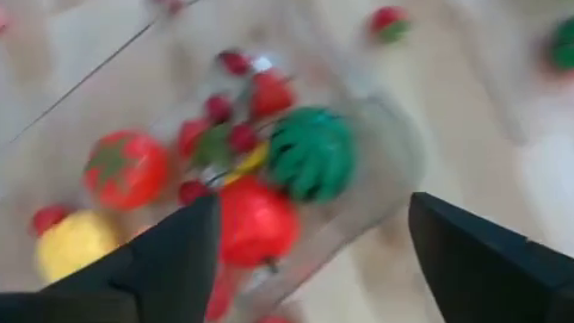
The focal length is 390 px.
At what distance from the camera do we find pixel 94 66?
0.317 m

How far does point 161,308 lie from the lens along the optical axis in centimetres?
6.6

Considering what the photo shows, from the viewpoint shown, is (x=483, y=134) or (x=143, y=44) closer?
(x=483, y=134)

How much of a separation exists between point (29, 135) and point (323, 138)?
0.813 feet

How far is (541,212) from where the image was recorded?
26.9 cm

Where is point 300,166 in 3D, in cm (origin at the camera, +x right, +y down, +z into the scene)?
(0.8, 0.3, 23.3)

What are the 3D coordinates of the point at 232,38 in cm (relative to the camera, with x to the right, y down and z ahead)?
(-4.4, -9.8, 30.7)

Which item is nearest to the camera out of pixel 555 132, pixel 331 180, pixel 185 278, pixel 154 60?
pixel 185 278

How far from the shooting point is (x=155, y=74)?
31.1 cm

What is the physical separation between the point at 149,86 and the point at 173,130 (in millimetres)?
42

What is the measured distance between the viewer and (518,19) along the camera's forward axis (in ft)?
0.932

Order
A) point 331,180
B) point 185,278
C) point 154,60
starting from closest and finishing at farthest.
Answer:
point 185,278
point 331,180
point 154,60

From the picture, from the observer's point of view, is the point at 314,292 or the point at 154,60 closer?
the point at 314,292

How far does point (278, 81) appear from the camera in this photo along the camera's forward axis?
26.9cm

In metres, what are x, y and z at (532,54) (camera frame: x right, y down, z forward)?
(0.182, -0.079, 0.281)

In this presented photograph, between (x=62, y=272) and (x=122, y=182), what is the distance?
72 mm

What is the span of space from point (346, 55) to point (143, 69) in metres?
0.163

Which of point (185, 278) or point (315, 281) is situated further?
point (315, 281)

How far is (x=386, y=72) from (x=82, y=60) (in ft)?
0.808

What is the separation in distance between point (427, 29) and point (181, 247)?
10.92 inches

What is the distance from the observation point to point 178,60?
0.310m

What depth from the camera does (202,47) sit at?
12.16 inches

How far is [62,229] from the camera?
25.9 centimetres
